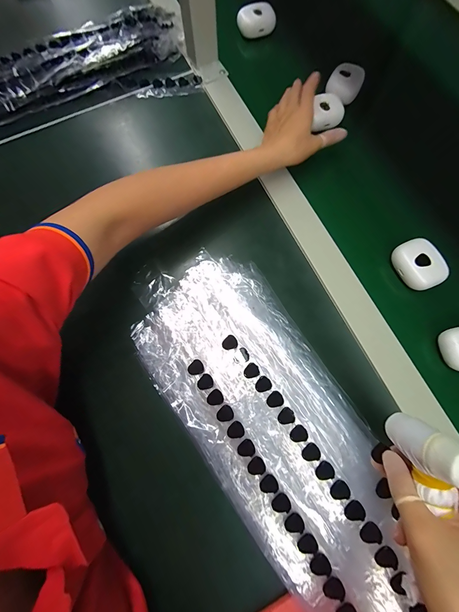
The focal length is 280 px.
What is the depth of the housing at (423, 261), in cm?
32.1
